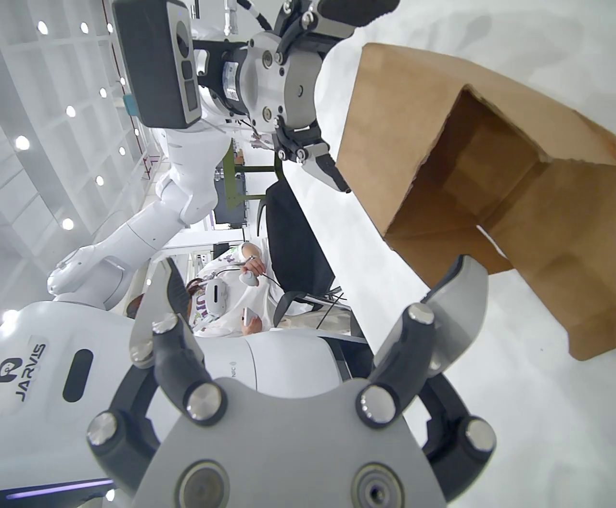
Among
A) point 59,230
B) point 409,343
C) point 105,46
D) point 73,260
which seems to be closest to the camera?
point 409,343

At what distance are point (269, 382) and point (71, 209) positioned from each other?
5798 millimetres

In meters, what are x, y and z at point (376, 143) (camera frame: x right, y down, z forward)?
(0.040, -0.053, 0.124)

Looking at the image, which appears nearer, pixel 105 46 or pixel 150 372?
pixel 150 372

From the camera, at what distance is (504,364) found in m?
0.149

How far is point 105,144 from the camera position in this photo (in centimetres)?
499.6

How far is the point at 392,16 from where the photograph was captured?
0.199m

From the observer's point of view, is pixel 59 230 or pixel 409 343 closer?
pixel 409 343

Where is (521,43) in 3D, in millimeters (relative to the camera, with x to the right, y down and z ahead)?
(122, -110, 111)

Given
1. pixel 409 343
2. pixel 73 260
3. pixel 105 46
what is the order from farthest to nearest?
pixel 105 46, pixel 73 260, pixel 409 343

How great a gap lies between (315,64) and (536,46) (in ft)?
0.456

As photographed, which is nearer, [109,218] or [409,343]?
[409,343]

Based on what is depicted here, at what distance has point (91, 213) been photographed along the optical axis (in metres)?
4.545

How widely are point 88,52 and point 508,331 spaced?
760.3cm

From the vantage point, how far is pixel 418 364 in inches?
2.51

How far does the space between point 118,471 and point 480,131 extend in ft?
0.741

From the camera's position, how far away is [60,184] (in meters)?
3.881

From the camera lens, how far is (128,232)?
0.459m

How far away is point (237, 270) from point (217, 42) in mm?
893

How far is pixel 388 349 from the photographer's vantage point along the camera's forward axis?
0.072 m

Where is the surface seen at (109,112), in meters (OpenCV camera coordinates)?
(-4.602, -3.037, 5.131)

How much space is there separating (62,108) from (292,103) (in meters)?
6.305

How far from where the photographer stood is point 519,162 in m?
0.126
